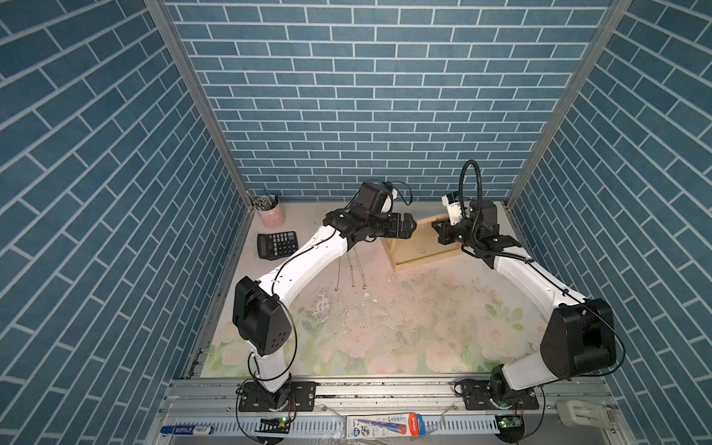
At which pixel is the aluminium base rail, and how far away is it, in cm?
(318, 411), 73.1 cm
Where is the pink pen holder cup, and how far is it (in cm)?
(274, 218), 107.7 cm
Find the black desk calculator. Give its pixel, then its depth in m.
(270, 246), 1.050 m
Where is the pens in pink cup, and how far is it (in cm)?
(264, 203), 98.9 cm
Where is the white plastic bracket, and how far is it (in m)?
(572, 414), 0.693 m
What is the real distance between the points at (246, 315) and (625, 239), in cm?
92.1
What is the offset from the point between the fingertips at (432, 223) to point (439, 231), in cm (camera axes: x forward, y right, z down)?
-3.7, 1.3, 2.5
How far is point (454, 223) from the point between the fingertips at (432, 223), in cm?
10.3
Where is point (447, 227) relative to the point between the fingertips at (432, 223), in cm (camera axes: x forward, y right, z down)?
-10.4, 1.9, 1.3
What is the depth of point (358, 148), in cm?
105.5
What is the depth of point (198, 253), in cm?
90.4
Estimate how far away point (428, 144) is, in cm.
104.3
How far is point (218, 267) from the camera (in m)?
1.025
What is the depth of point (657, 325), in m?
0.635
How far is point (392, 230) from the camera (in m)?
0.704
